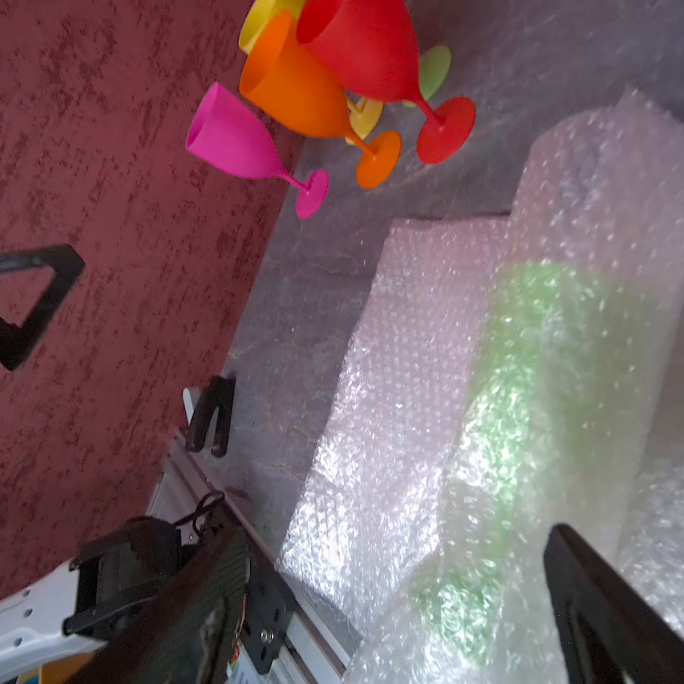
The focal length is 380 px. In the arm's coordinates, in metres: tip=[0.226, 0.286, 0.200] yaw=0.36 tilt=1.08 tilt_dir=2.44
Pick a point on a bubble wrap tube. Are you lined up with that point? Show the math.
Bubble wrap tube: pixel (603, 236)
Where the gripper would land, going straight down: (513, 543)
Error right in the picture ≈ 0.050 m
Error up in the picture ≈ 0.105 m
Picture right, in the arm's axes = (cos(yaw), sin(yaw)) = (cos(0.36), sin(0.36)) = (0.936, 0.352)
Picture up, in the arm's axes = (-sin(yaw), cos(yaw)) = (-0.352, 0.936)
Move = error right · picture right + error up · picture up = 0.050 · (0.936, 0.352) + 0.105 · (-0.352, 0.936) = (0.010, 0.116) m
New position = tip + move = (0.226, 0.286) + (0.010, 0.116) = (0.236, 0.402) m
Distance to move = √(0.010² + 0.116²) = 0.116 m
Lined up (within 0.02 m)? 0.116 ≥ 0.02, so no
